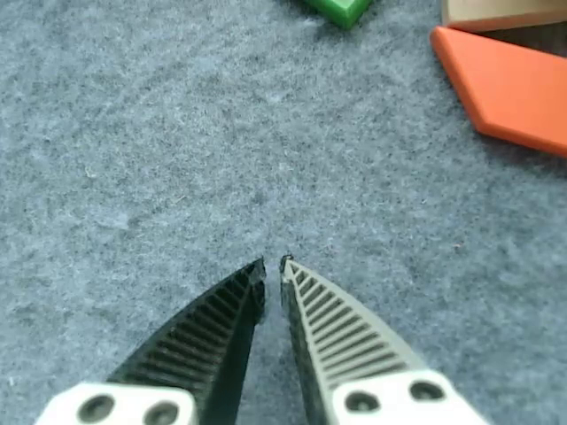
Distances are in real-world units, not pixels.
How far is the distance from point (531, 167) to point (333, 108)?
0.06 m

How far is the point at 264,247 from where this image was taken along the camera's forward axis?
13.3 cm

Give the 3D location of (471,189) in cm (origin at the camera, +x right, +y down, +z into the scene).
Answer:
(5.7, -0.7, 12.2)

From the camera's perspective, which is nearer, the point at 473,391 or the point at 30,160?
the point at 473,391

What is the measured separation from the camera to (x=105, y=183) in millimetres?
145

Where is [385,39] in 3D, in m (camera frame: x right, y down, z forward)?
(0.033, -0.056, 0.129)

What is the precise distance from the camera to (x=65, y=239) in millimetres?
147

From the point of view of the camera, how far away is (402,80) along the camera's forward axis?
127mm

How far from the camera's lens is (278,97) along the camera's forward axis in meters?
0.13

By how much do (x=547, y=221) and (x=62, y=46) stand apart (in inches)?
6.97

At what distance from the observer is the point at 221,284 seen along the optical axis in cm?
11.2

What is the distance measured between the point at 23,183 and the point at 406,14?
149mm

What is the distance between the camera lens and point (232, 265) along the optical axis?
134mm

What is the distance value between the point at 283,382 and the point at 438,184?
0.08 m

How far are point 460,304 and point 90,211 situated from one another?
0.13m

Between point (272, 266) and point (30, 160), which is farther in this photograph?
point (30, 160)

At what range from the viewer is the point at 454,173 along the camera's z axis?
0.404ft

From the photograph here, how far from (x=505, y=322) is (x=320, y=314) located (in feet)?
0.20

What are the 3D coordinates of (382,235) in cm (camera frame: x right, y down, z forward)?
(3.1, 0.7, 12.6)

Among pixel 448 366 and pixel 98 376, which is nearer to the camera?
pixel 448 366

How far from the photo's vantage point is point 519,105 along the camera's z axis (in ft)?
0.37
